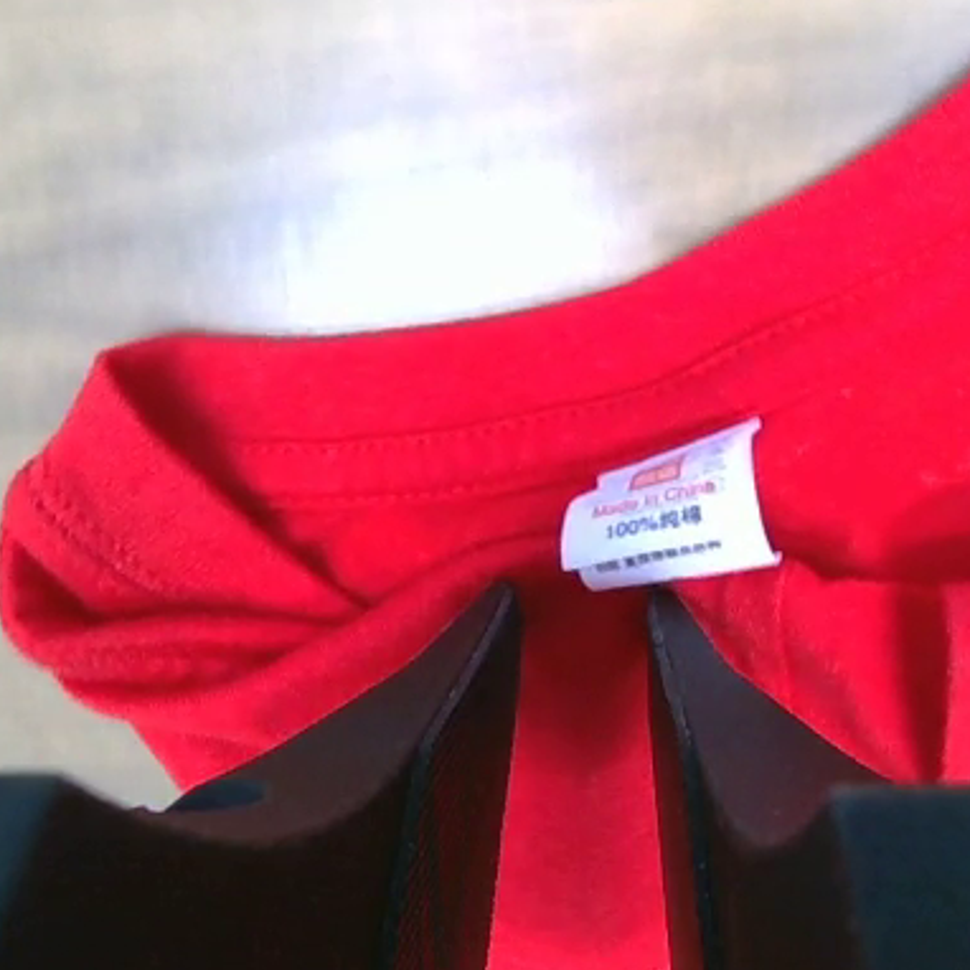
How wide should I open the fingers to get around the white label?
16 millimetres
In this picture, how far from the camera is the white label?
129 millimetres
